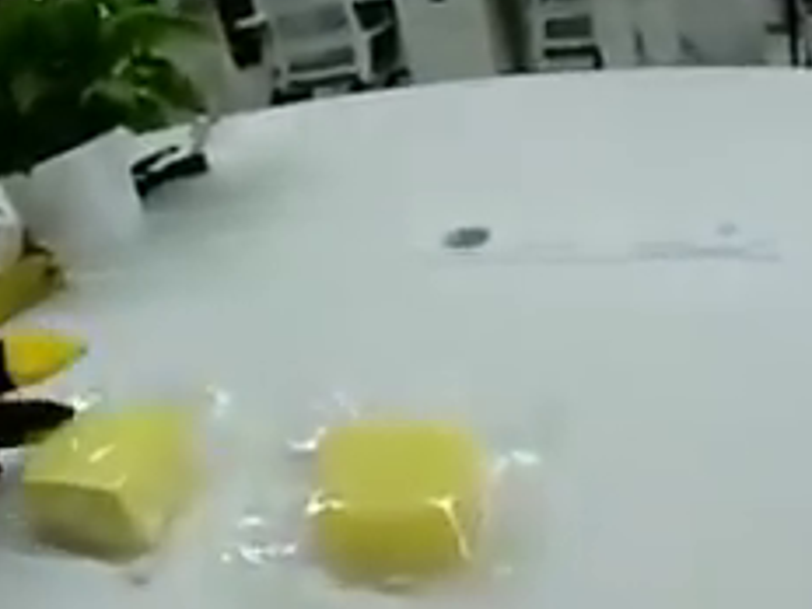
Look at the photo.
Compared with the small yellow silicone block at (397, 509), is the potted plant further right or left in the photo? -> Left.
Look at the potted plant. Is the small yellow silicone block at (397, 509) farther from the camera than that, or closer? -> Closer.
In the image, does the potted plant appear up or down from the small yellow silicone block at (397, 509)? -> Up.
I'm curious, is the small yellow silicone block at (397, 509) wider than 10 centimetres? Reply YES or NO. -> NO.
